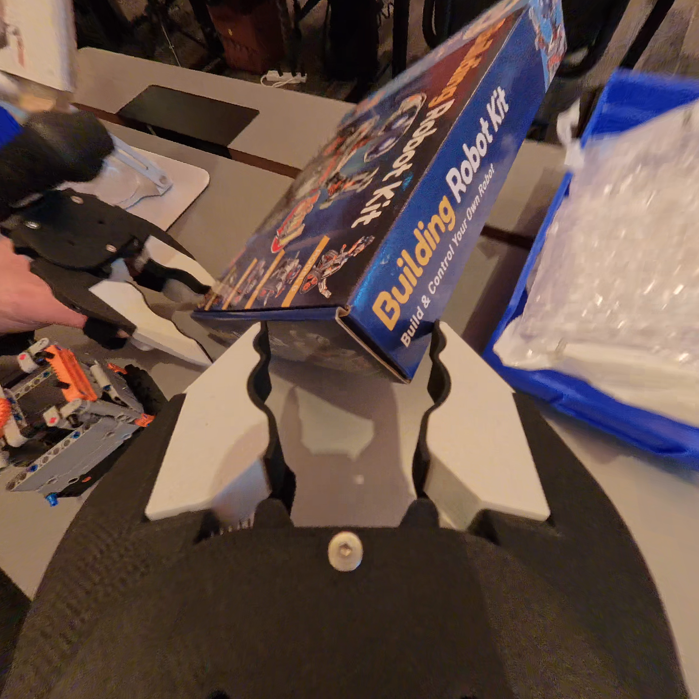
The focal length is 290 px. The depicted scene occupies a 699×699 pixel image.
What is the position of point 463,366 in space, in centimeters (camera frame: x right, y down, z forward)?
(3.9, 0.6, 10.0)

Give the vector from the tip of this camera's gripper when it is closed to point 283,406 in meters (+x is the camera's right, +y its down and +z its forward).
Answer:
(-0.064, 0.070, 0.129)

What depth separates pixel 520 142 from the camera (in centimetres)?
17.0

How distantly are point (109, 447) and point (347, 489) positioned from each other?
0.199 meters

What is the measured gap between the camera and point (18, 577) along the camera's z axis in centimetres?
24.3

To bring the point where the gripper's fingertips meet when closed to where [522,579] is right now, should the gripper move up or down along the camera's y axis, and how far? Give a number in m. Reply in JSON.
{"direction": "down", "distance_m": 0.051}

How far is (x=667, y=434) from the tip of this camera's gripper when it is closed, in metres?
0.229

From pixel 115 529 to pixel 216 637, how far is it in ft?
0.100

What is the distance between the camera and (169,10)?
233.6cm

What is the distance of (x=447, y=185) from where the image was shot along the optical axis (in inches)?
5.33

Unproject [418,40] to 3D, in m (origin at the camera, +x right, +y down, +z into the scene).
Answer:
(0.446, -2.001, 1.897)

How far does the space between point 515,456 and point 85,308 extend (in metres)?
0.274

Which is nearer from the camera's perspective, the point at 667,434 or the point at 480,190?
the point at 480,190

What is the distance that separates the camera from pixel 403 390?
0.909 feet

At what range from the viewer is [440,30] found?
2.833 feet

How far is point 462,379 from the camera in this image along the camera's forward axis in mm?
94

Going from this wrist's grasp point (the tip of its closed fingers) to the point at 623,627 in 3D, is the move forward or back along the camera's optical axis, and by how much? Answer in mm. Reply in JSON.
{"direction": "back", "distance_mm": 108}

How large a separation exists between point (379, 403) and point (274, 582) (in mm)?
232

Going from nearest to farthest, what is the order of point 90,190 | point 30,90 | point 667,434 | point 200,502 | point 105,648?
point 105,648, point 200,502, point 667,434, point 30,90, point 90,190

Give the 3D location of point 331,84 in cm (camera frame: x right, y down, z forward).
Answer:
(-10.8, -161.8, 179.2)

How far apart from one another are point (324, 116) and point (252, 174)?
0.506ft

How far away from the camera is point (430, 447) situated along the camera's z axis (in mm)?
72

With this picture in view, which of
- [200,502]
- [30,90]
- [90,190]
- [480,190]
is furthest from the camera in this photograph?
[90,190]

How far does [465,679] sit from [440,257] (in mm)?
134

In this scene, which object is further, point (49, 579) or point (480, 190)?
point (480, 190)

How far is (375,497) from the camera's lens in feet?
0.801

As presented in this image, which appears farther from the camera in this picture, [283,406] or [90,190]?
[90,190]
